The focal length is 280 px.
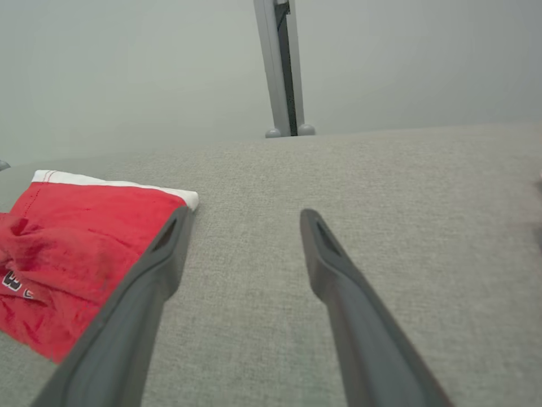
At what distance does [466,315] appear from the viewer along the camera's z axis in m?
0.15

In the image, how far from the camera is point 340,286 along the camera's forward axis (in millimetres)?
78

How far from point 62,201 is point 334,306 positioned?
228 millimetres

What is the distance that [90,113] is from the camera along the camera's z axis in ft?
2.29

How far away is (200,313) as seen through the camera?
0.564ft

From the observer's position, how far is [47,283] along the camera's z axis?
15.7 centimetres

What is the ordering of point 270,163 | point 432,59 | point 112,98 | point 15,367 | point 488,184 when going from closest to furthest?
point 15,367, point 488,184, point 270,163, point 432,59, point 112,98

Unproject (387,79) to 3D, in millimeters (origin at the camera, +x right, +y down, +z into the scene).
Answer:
(231, -248, 567)

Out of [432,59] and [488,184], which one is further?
[432,59]

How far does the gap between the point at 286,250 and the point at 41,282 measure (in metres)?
0.16

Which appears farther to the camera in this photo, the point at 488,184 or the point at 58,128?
the point at 58,128

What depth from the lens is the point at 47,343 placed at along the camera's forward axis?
0.517 feet

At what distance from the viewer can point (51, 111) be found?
71.1cm

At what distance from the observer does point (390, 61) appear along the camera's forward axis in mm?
548

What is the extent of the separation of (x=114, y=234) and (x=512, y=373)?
23.5 cm

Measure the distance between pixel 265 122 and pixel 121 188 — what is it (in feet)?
1.56

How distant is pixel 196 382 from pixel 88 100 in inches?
30.47

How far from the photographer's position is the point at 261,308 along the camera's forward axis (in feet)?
0.56

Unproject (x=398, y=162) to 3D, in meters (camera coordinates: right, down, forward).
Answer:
(0.120, -0.039, 0.272)

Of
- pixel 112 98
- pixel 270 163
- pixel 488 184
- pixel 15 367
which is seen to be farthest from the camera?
pixel 112 98

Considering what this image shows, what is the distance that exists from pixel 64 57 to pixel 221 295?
29.59 inches

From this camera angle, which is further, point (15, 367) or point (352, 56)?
point (352, 56)

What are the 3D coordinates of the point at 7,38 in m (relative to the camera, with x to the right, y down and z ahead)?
(-0.635, -0.400, 0.592)
